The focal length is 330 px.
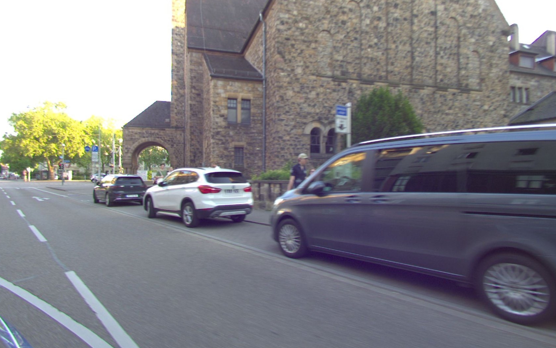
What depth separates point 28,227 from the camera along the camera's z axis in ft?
29.5

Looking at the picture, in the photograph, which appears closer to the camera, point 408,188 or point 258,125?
point 408,188

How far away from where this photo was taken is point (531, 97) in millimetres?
26011

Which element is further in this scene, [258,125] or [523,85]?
[523,85]

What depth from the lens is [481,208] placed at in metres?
3.44

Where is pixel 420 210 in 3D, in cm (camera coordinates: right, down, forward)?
(167, 42, 391)

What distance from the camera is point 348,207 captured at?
469cm

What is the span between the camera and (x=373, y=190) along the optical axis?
4358mm

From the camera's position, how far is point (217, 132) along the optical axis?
18.8 meters

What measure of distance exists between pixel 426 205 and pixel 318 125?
1456 cm

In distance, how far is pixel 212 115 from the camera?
736 inches

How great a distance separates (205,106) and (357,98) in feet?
34.0

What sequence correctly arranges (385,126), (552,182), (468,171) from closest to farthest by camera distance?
(552,182), (468,171), (385,126)

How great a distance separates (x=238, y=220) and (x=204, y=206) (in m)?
1.68

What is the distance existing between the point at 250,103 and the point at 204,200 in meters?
12.1

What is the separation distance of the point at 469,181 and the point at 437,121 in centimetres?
1884

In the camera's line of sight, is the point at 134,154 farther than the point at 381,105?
Yes

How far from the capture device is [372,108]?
16.7m

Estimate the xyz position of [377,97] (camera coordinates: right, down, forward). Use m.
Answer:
(5.12, -3.83, 17.07)

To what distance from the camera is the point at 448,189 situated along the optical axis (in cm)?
366

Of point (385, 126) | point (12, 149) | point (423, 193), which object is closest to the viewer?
point (423, 193)

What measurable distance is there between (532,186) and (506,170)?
0.31m

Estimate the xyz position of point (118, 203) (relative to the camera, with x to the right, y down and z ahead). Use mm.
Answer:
(-7237, 1296, 14787)
